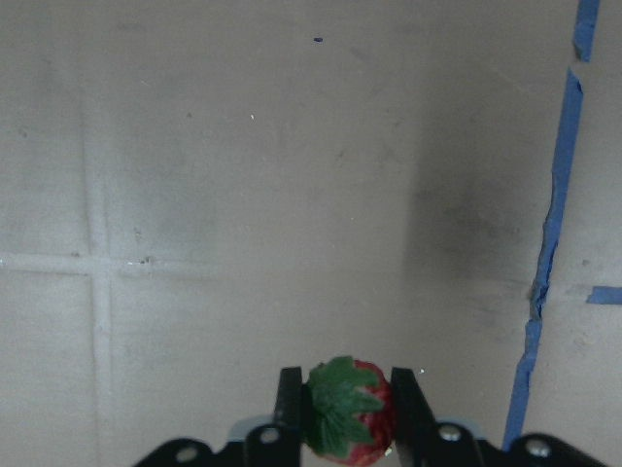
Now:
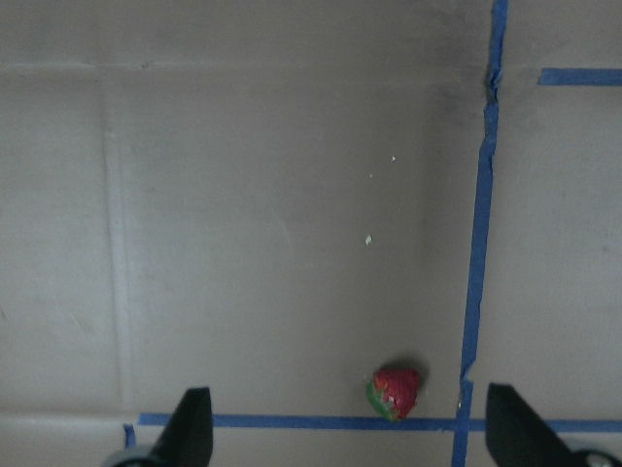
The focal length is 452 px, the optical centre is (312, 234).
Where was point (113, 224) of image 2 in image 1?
[99, 423]
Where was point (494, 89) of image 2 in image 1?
[539, 305]
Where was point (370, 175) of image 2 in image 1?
hidden
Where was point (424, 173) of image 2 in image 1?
[454, 387]
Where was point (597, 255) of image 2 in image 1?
out of view
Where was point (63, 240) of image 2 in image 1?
[41, 437]
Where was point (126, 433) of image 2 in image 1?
out of view
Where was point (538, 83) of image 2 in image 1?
[587, 301]
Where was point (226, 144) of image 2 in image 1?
[235, 348]
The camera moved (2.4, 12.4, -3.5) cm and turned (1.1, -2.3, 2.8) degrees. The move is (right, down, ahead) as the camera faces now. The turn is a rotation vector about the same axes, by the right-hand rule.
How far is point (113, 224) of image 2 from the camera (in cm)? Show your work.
Same point in image 1: (99, 423)
Lens distortion: small
Corrected for the turn = (99, 423) rotated by (-1.1, 2.3, -2.8) degrees = (129, 440)
Disparity in y = 440 - 224 = 216 px
Pixels from centre = 440 - 234 = 206 px
Depth = (focal length · move down - pixels from centre · move ahead) / disparity = (452 · 12.4 - 206 · (-3.5)) / 216 = (5604.8 - (-721)) / 216 = 6325.8 / 216 = 29.3 cm
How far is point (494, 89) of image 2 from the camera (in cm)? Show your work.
Same point in image 1: (539, 305)
Lens distortion: small
Corrected for the turn = (539, 305) rotated by (-1.1, 2.3, -2.8) degrees = (566, 304)
Disparity in y = 304 - 89 = 215 px
Pixels from centre = 304 - 234 = 70 px
Depth = (focal length · move down - pixels from centre · move ahead) / disparity = (452 · 12.4 - 70 · (-3.5)) / 215 = (5604.8 - (-245)) / 215 = 5849.8 / 215 = 27.2 cm
